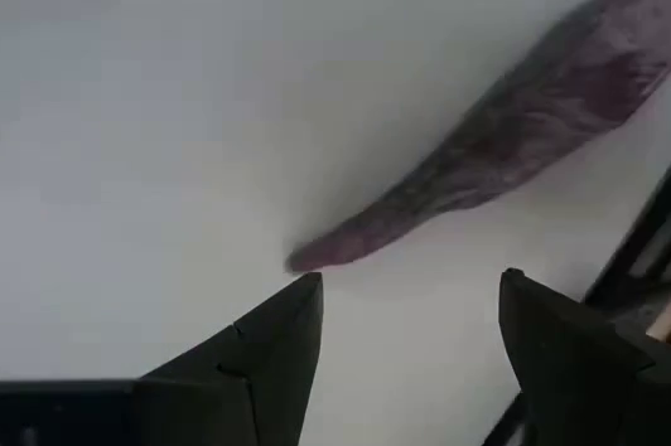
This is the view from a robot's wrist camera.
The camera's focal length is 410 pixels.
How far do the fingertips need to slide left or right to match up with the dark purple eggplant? That's 6.1 cm right.
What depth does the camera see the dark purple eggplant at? It's roughly 13.7 cm from the lens.
